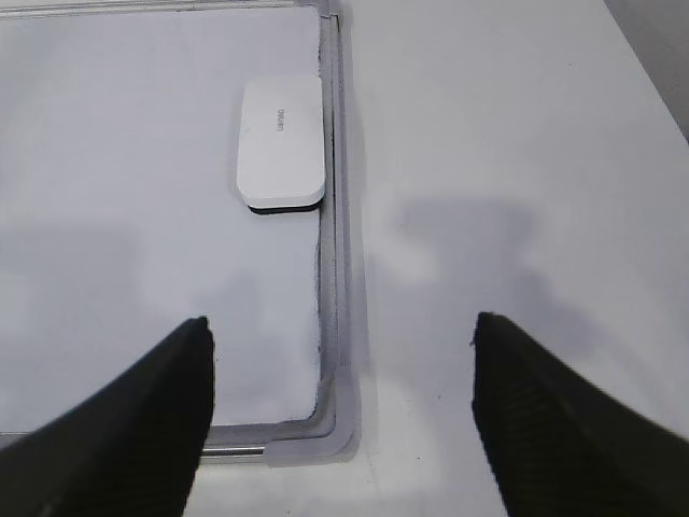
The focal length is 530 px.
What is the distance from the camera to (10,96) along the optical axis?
47.9cm

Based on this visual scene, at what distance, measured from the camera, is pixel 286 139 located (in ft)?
1.248

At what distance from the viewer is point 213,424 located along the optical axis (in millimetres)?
296

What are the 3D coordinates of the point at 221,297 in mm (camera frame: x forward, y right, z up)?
(346, -82, -39)

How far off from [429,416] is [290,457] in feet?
0.272

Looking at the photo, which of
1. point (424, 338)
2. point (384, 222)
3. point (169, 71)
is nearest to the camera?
point (424, 338)

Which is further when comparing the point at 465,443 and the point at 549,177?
the point at 549,177

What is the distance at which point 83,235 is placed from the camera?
379 millimetres

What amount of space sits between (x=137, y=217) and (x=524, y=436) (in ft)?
1.153

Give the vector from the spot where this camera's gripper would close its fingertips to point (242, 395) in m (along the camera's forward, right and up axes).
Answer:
(0.184, -0.059, -0.065)

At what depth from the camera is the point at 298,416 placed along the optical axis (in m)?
0.296

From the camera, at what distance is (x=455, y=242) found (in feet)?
1.237

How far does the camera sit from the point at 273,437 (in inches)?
11.23

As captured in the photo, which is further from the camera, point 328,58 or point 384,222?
point 328,58

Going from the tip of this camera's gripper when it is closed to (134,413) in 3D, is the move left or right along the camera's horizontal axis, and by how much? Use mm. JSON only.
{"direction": "left", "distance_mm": 31}

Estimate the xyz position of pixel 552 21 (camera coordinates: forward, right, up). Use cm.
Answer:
(53.9, 20.8, 22.1)

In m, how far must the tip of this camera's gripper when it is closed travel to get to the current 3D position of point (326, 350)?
0.200

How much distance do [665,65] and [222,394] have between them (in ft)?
1.897

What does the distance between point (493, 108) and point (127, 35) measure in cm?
36.7

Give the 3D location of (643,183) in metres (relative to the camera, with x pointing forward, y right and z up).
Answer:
(0.406, 0.225, 0.042)

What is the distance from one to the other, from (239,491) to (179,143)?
27.2cm

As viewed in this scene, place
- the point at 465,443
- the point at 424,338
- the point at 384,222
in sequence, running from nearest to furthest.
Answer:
the point at 465,443, the point at 424,338, the point at 384,222

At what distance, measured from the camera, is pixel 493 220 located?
38.9 centimetres

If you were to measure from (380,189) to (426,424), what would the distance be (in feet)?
0.594

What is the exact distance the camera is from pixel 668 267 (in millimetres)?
360

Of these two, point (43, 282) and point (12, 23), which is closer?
point (43, 282)

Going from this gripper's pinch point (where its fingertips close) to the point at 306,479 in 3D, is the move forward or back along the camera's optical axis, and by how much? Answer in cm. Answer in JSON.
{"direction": "forward", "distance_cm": 16.6}
